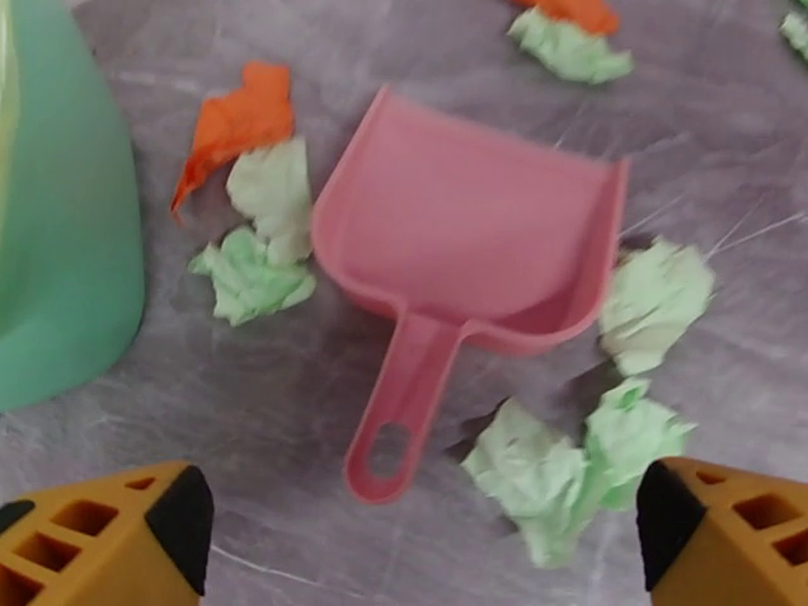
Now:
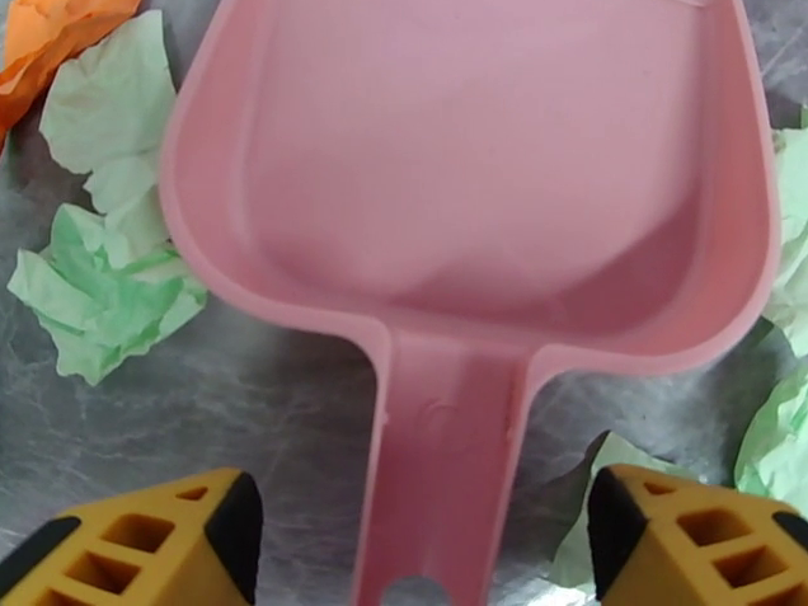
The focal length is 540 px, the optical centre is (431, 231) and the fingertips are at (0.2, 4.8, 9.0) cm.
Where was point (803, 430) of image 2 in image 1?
[630, 420]
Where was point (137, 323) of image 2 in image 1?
[270, 298]
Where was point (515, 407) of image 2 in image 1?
[453, 345]
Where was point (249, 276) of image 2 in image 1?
[343, 279]
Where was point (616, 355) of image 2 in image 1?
[504, 330]
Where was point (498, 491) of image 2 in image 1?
[438, 381]
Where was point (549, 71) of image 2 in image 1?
[506, 212]
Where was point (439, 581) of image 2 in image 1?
[405, 421]
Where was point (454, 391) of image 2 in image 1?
[429, 341]
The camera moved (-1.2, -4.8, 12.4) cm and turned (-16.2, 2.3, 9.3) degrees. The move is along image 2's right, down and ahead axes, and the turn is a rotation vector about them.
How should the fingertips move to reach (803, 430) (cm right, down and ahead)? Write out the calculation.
Match in image 1: (630, 420)
Lens distortion: too large to triangulate
Depth ≈ 10.4 cm
Right of the camera ≈ 9.6 cm
Down from the camera ≈ 5.1 cm
From the fingertips = (right, down, depth) - fingertips = (9.6, 5.1, 10.4) - (0.2, 4.8, 9.0) = (9.4, 0.3, 1.4) cm
Between the fingers? no
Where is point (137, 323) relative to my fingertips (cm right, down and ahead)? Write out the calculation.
Match in image 1: (270, 298)
Lens distortion: small
With the camera's turn undone = (270, 298) rotated by (16.2, -2.3, -9.3) degrees = (247, 172)
Parallax in y = 172 - 323 = -151 px
Pixels from centre = 172 - 231 = -59 px
Depth = (focal length * move down - pixels from centre * move ahead) / parallax = (540 * (-4.8) - (-59) * 12.4) / (-151) = (-2592 - (-731.6)) / (-151) = -1860.4 / (-151) = 12.3 cm
Right of the camera ≈ -7.7 cm
Down from the camera ≈ 2.4 cm
From the fingertips = (right, down, depth) - fingertips = (-7.7, 2.4, 12.3) - (0.2, 4.8, 9.0) = (-7.9, -2.4, 3.3) cm
Between the fingers? no
